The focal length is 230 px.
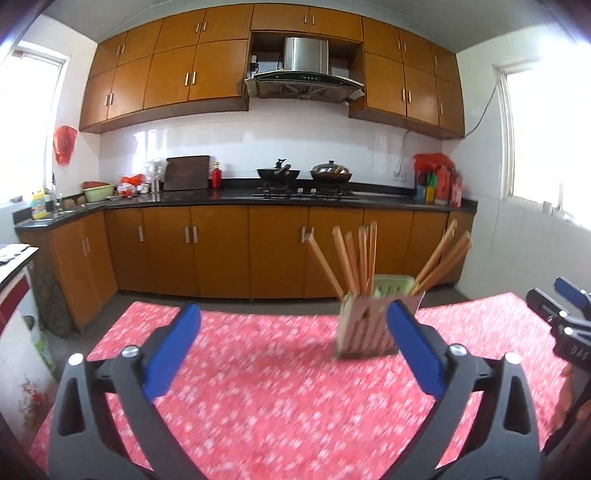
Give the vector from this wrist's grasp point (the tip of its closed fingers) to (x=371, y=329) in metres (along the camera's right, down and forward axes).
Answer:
(0.128, 0.114, 0.214)

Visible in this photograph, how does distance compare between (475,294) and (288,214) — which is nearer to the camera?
(288,214)

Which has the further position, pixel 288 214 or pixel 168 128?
pixel 168 128

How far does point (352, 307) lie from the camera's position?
0.324m

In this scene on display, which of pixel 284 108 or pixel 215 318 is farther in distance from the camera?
pixel 284 108

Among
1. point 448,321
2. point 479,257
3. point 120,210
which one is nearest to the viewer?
point 448,321

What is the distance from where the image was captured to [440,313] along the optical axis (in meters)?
0.493

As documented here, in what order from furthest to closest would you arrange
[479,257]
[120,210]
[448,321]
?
[479,257]
[120,210]
[448,321]

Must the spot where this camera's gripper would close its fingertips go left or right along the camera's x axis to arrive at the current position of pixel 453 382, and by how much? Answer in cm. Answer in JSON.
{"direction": "right", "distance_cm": 5.0}

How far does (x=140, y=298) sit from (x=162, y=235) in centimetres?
59.6

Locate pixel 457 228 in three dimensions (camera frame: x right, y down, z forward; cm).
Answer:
(140.9, -11.3, 159.2)

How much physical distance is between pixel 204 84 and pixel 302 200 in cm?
114.3

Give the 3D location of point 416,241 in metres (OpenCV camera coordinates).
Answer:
(0.950, 0.002, 1.587)

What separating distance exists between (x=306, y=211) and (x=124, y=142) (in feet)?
6.328

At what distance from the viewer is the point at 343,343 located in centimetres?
35.5

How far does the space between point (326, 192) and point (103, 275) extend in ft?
5.976

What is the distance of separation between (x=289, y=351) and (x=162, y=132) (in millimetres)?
2117

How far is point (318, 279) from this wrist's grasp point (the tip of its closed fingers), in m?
1.490

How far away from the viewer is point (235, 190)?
5.542 ft

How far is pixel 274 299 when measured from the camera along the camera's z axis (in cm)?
167.8

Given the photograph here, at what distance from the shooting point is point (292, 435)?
8.59 inches

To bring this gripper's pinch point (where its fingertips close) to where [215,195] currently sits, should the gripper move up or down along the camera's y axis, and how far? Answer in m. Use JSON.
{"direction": "up", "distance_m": 0.344}

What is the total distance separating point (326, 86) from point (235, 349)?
1695 mm

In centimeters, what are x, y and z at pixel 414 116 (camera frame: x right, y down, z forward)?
(100.1, -103.3, 148.9)

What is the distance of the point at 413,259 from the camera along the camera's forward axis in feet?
5.358

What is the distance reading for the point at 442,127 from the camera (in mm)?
1531

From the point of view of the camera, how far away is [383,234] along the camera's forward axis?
1538 mm
